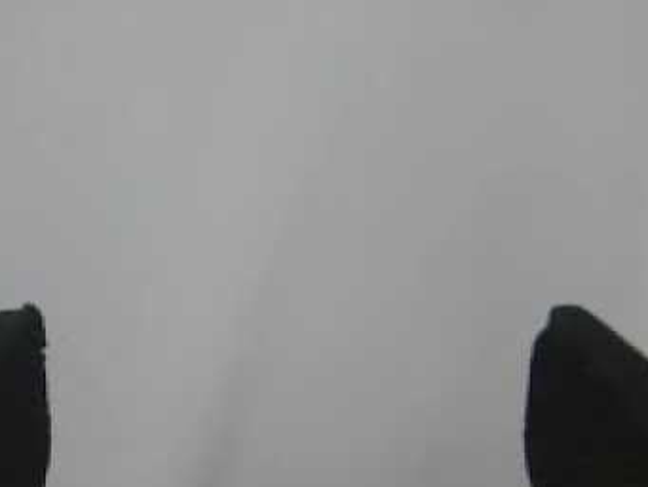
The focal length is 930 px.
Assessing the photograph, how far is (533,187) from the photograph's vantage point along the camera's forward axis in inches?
14.89

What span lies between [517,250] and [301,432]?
4.30 inches

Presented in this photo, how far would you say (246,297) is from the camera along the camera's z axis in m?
0.35

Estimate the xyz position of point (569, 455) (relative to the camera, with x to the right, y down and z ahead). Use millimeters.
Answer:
(27, 23, 109)

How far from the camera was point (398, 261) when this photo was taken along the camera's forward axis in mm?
361

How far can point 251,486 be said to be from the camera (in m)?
0.32

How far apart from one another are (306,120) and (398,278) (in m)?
0.08

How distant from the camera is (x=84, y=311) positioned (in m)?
0.35

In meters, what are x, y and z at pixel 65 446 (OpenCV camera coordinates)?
(-0.088, 0.069, 0.326)

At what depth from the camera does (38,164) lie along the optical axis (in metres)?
0.38

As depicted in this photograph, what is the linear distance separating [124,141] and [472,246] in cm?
14.7

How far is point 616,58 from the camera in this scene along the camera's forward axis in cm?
41.0

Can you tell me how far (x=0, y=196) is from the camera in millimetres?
369

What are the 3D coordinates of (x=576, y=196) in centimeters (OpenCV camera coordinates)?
(10.1, -1.9, 37.7)

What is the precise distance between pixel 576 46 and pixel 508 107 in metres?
0.05

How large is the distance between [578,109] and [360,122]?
9.3 cm

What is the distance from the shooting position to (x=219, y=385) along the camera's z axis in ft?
1.11

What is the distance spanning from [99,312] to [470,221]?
14.7 cm
